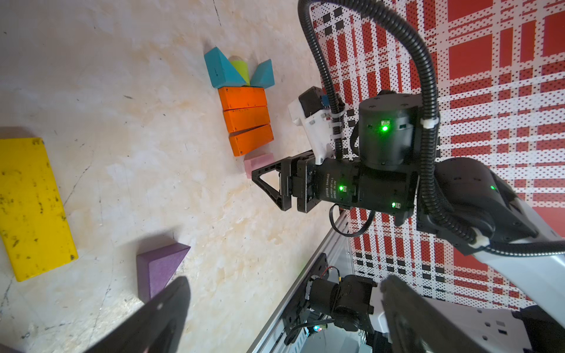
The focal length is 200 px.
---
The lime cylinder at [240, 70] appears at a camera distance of 29.5 centimetres.
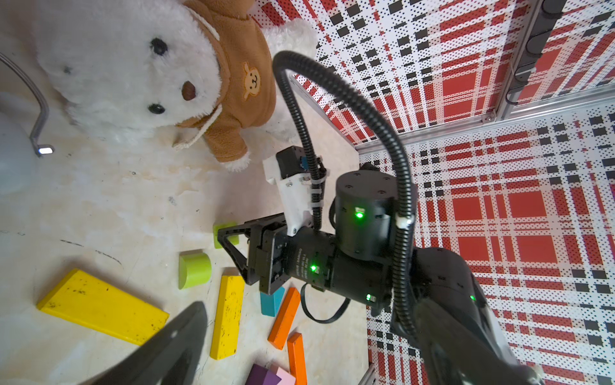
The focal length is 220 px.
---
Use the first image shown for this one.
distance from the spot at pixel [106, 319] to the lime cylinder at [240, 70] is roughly 30.6 centimetres
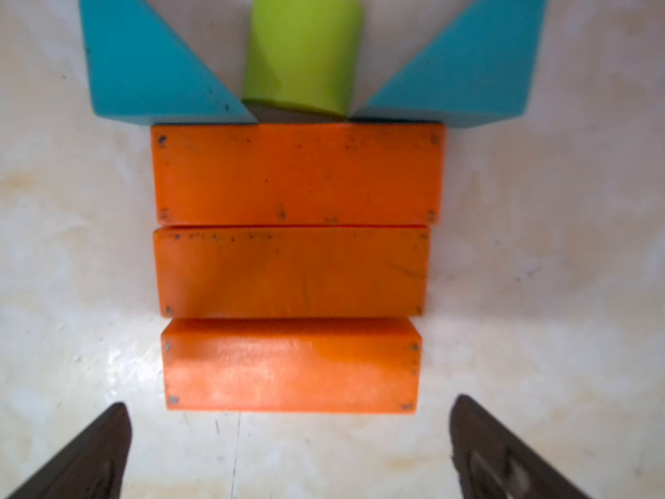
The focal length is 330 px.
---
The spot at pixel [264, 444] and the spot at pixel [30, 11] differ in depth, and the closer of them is the spot at pixel [30, 11].
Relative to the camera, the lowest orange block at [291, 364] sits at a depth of 11.2 centimetres.
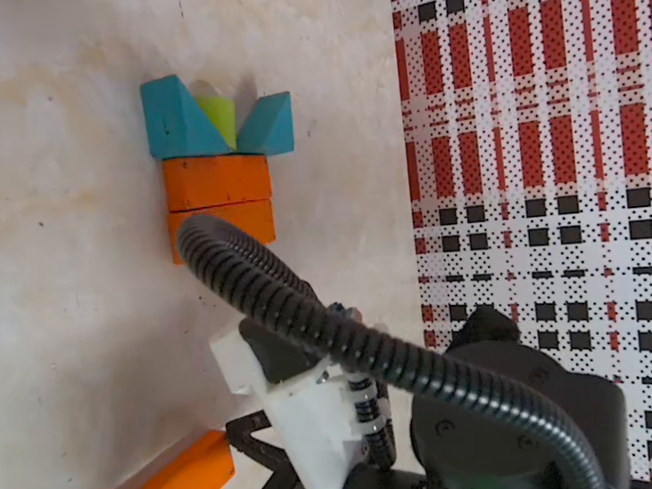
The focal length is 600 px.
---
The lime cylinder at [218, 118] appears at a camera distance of 37.8 centimetres.
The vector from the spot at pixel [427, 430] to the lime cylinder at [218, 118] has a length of 24.2 centimetres.
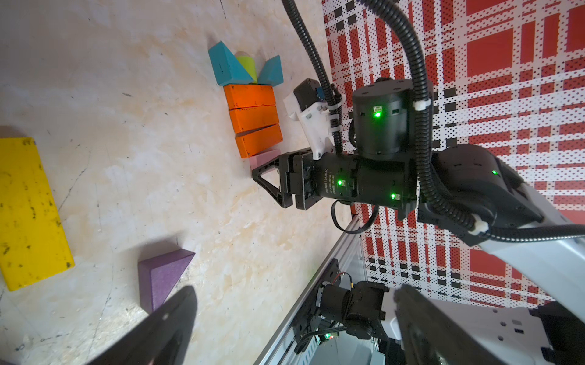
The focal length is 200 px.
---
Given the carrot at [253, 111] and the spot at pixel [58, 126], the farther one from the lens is the carrot at [253, 111].
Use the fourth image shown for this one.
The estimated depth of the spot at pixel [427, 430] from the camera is 20.5 centimetres.
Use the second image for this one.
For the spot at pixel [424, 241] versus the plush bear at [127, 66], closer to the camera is the plush bear at [127, 66].
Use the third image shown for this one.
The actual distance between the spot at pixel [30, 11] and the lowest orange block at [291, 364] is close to 13.8 centimetres.
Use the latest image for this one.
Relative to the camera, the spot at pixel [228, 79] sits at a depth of 25.5 centimetres.
